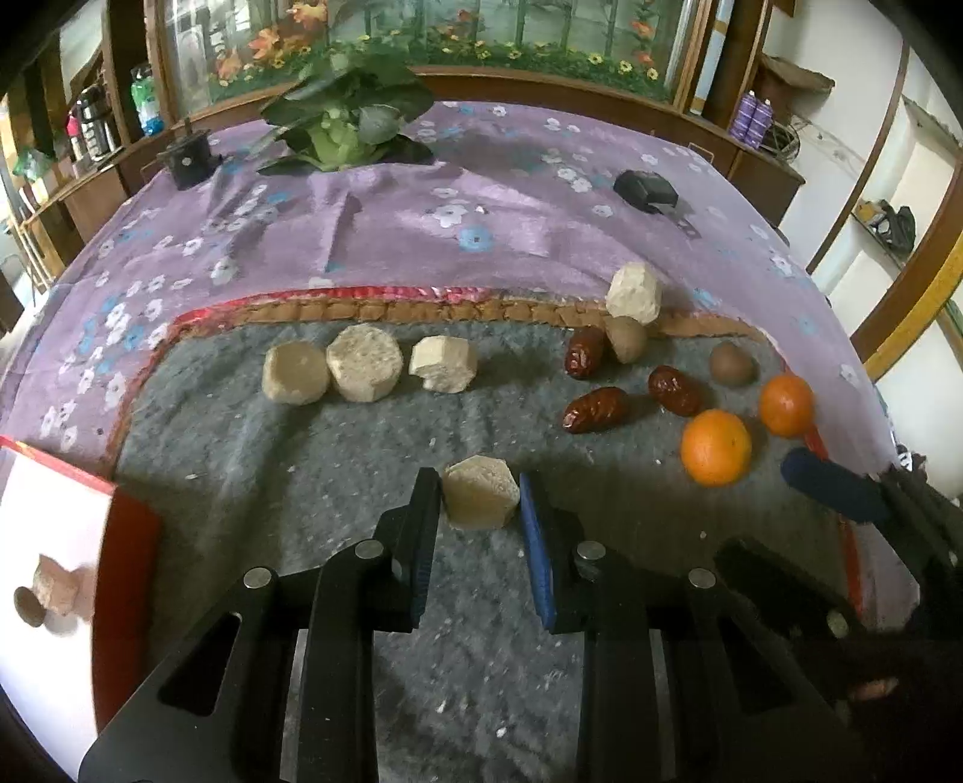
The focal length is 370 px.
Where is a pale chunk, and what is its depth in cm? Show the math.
Location: (366, 362)
Edges: (332, 376), (398, 347)
Span in the image = √((398 - 332)² + (376 - 347)²) = 72 px
Actual span ≈ 3.0 cm
Distance = focal length · actual span / span in the image = 370 · 3.0 / 72 = 15.4 cm
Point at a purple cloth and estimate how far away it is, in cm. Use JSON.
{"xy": [516, 205], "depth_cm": 23.2}
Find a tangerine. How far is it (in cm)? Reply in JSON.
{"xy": [717, 444], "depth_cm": 12.6}
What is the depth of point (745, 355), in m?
0.161
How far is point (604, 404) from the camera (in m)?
0.146
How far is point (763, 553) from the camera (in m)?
0.075
